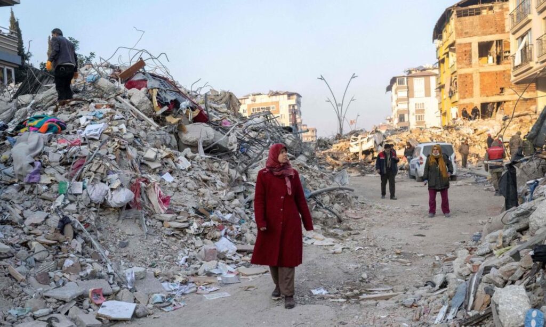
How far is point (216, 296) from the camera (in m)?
5.945
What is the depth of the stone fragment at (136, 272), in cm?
622.7
